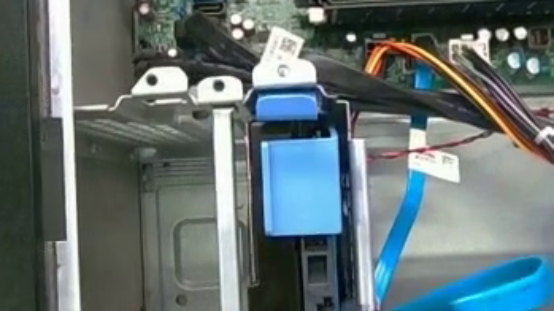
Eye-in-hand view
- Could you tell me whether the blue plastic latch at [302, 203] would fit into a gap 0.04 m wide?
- Yes
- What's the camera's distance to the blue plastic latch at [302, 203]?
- 17.1 cm
